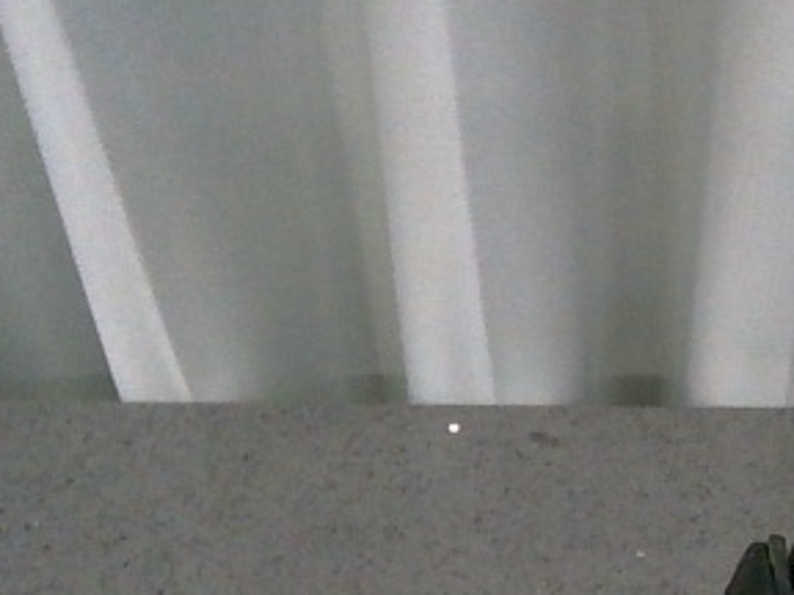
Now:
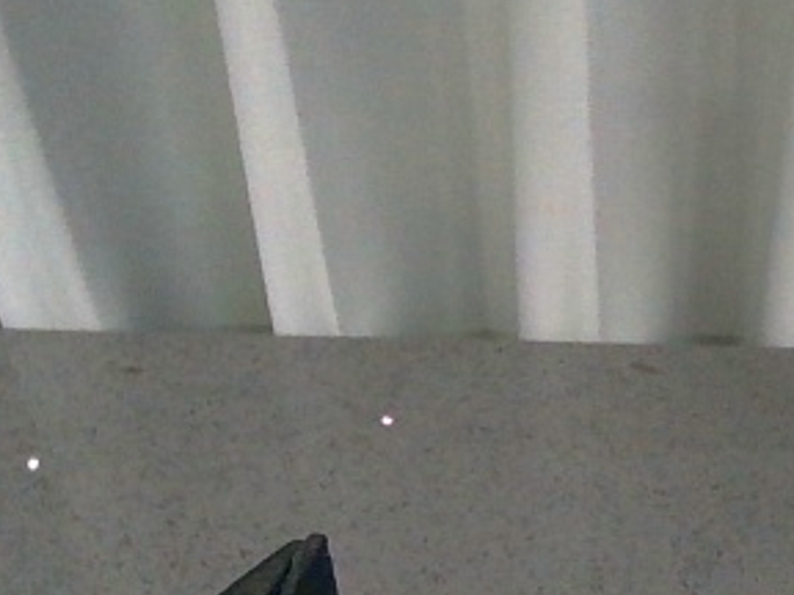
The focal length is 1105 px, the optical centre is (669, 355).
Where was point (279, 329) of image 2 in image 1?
[124, 394]
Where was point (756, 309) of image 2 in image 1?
[681, 361]
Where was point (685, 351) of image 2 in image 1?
[595, 414]
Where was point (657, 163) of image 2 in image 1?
[552, 205]
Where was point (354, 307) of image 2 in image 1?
[206, 368]
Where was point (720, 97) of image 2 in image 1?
[628, 123]
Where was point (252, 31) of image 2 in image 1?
[39, 60]
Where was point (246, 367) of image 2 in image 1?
[76, 446]
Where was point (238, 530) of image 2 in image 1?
out of view
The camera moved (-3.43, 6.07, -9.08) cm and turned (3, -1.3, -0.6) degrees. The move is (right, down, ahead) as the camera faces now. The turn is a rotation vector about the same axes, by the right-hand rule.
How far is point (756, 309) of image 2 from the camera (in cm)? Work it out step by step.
Match in image 1: (681, 361)
Lens distortion: small
With the camera's turn undone = (681, 361) rotated by (-3, 1.3, 0.6) degrees = (706, 419)
Disparity in y = 419 - 309 = 110 px
Pixels from centre = 419 - 355 = 64 px
Depth = (focal length · move down - pixels from centre · move ahead) / disparity = (1105 · 6.07 - 64 · (-9.08)) / 110 = (6707.35 - (-581.12)) / 110 = 7288.47 / 110 = 66.3 cm
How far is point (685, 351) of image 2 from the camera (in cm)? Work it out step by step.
Match in image 1: (595, 414)
Lens distortion: small
With the camera's turn undone = (595, 414) rotated by (-3, 1.3, 0.6) degrees = (619, 471)
Disparity in y = 471 - 351 = 120 px
Pixels from centre = 471 - 355 = 116 px
Depth = (focal length · move down - pixels from centre · move ahead) / disparity = (1105 · 6.07 - 116 · (-9.08)) / 120 = (6707.35 - (-1053.28)) / 120 = 7760.63 / 120 = 64.7 cm
